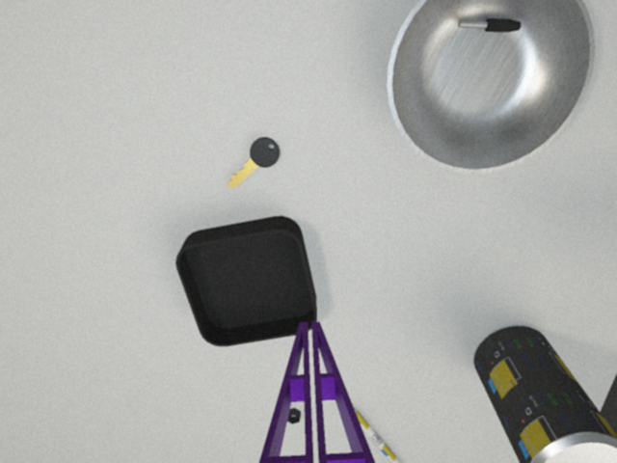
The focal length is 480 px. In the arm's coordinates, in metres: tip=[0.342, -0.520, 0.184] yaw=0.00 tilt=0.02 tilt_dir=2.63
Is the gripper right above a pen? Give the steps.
Pen: at (377, 439)
Going straight down, the gripper lands at: (306, 138)
Gap right in the image ≈ 0.055 m
Gap up in the image ≈ -0.294 m
Image right, in the arm's axes = (cos(yaw), sin(yaw)) = (cos(0.00), sin(0.00)) = (1.000, 0.000)
Image up, in the arm's axes = (-sin(yaw), cos(yaw)) = (0.000, 1.000)
Move = gap right * image right + gap up * image up = 0.055 * (1.000, 0.000) + (-0.294) * (0.000, 1.000) = (0.055, -0.294) m
Goal = tip + move = (0.342, -0.520) + (0.055, -0.294) = (0.397, -0.814) m
Distance to move = sqrt(0.055^2 + (-0.294)^2) = 0.299 m
Lined up (within 0.02 m)? 0.299 >= 0.02, so no
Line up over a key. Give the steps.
Key: at (256, 159)
Going straight down, the gripper lands at: (306, 138)
Gap right in the image ≈ -0.036 m
Gap up in the image ≈ -0.013 m
Image right, in the arm's axes = (cos(yaw), sin(yaw)) = (cos(0.00), sin(0.00)) = (1.000, 0.000)
Image up, in the arm's axes = (-sin(yaw), cos(yaw)) = (0.000, 1.000)
Move = gap right * image right + gap up * image up = -0.036 * (1.000, 0.000) + (-0.013) * (0.000, 1.000) = (-0.036, -0.013) m
Goal = tip + move = (0.342, -0.520) + (-0.036, -0.013) = (0.306, -0.533) m
Distance to move = sqrt((-0.036)^2 + (-0.013)^2) = 0.038 m
Lined up to begin with (within 0.02 m)? 0.038 >= 0.02, so no
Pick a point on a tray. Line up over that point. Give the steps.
Tray: at (248, 281)
Going straight down, the gripper lands at: (306, 138)
Gap right in the image ≈ -0.053 m
Gap up in the image ≈ -0.114 m
Image right, in the arm's axes = (cos(yaw), sin(yaw)) = (cos(0.00), sin(0.00)) = (1.000, 0.000)
Image up, in the arm's axes = (-sin(yaw), cos(yaw)) = (0.000, 1.000)
Move = gap right * image right + gap up * image up = -0.053 * (1.000, 0.000) + (-0.114) * (0.000, 1.000) = (-0.053, -0.114) m
Goal = tip + move = (0.342, -0.520) + (-0.053, -0.114) = (0.289, -0.634) m
Distance to move = sqrt((-0.053)^2 + (-0.114)^2) = 0.126 m
Lined up to begin with (within 0.02 m)? 0.126 >= 0.02, so no
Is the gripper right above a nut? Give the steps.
Nut: at (295, 418)
Going straight down, the gripper lands at: (306, 138)
Gap right in the image ≈ -0.023 m
Gap up in the image ≈ -0.268 m
Image right, in the arm's axes = (cos(yaw), sin(yaw)) = (cos(0.00), sin(0.00)) = (1.000, 0.000)
Image up, in the arm's axes = (-sin(yaw), cos(yaw)) = (0.000, 1.000)
Move = gap right * image right + gap up * image up = -0.023 * (1.000, 0.000) + (-0.268) * (0.000, 1.000) = (-0.023, -0.268) m
Goal = tip + move = (0.342, -0.520) + (-0.023, -0.268) = (0.319, -0.788) m
Distance to move = sqrt((-0.023)^2 + (-0.268)^2) = 0.269 m
Lined up (within 0.02 m)? 0.269 >= 0.02, so no
